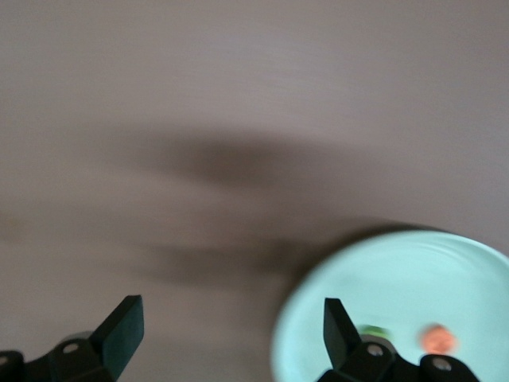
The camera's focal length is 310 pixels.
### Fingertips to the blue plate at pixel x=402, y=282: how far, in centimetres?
Approximately 14.5 cm

